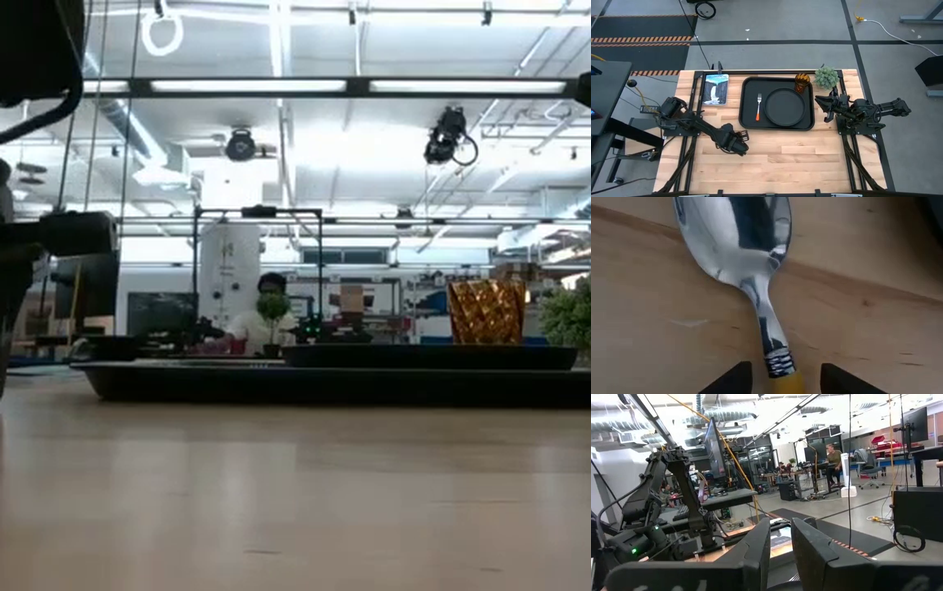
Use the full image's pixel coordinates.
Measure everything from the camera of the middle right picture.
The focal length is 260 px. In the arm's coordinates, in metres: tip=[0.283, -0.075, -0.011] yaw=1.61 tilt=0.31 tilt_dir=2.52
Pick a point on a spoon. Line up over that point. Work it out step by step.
Spoon: at (764, 304)
Where the gripper would land: (788, 376)
Offset right in the picture ≈ -0.011 m
Offset up in the picture ≈ 0.030 m
Picture right, in the arm's axes = (cos(yaw), sin(yaw)) = (cos(1.61), sin(1.61)) = (-0.039, 0.999)
Picture up, in the arm's axes = (-sin(yaw), cos(yaw)) = (-0.999, -0.039)
Move = offset right · picture right + offset up · picture up = -0.011 · (-0.039, 0.999) + 0.030 · (-0.999, -0.039) = (-0.030, -0.012) m
New position = tip + move = (0.283, -0.075) + (-0.030, -0.012) = (0.253, -0.087) m
Distance to move = √((-0.030)² + (-0.012)²) = 0.032 m
Lined up to begin with (within 0.02 m)? 0.032 ≥ 0.02, so no
